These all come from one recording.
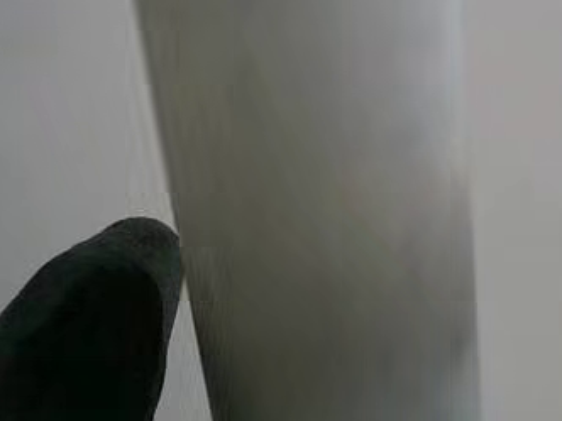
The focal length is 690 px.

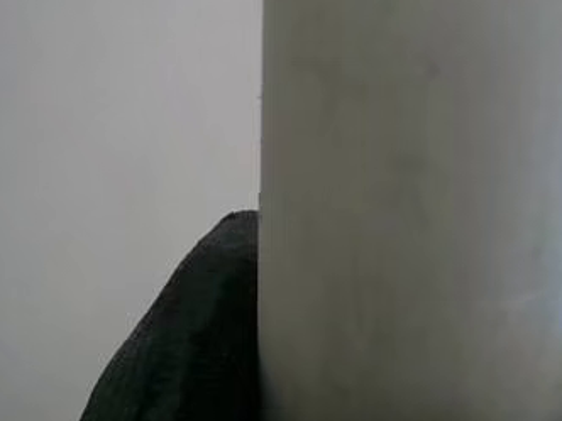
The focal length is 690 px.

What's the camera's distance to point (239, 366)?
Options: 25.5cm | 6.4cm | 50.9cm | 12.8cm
6.4cm
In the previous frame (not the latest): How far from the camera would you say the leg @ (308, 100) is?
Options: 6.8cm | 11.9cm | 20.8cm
6.8cm
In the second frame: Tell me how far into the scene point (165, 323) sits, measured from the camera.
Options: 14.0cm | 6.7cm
6.7cm
